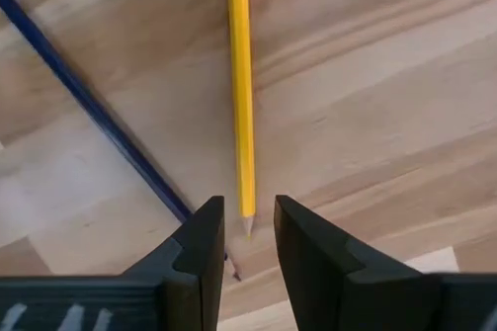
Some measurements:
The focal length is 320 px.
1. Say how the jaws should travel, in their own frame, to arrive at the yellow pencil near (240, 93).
The fingertips will meet the yellow pencil near (240, 93) after a gripper-frame move of 3mm to the left, 32mm up and 39mm forward.
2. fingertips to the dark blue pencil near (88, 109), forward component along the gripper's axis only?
Along where the gripper points, the separation between its tips and the dark blue pencil near (88, 109) is 44mm.
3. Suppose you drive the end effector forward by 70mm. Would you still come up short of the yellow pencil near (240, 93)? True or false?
False
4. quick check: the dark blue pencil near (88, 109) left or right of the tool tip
To line up with the dark blue pencil near (88, 109), the gripper must shift left.
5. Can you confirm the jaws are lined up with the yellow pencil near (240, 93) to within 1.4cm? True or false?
False
